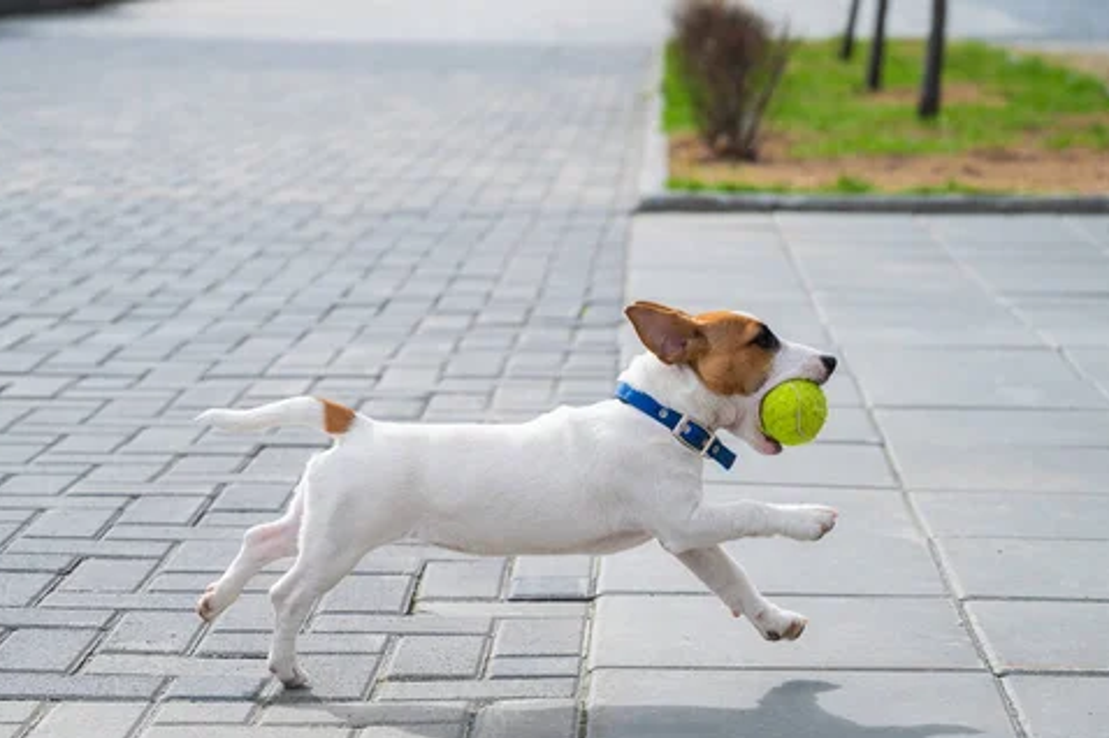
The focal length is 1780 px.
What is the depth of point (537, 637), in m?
5.023
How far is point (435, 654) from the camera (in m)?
4.883
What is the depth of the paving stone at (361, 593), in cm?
536.7
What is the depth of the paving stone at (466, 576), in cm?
552.7
